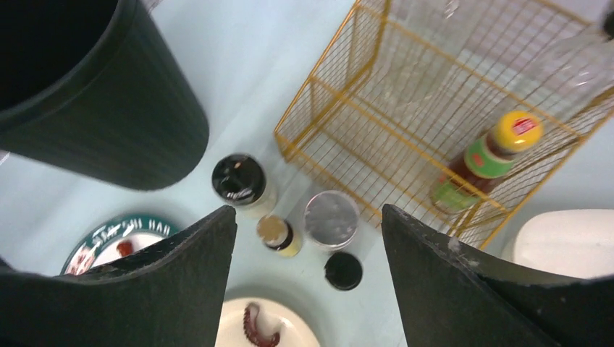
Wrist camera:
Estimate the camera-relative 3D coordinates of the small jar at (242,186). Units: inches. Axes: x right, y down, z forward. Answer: (-3.1, 0.5, 14.2)
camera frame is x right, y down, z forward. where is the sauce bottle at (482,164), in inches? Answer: (6.4, -0.4, 11.4)
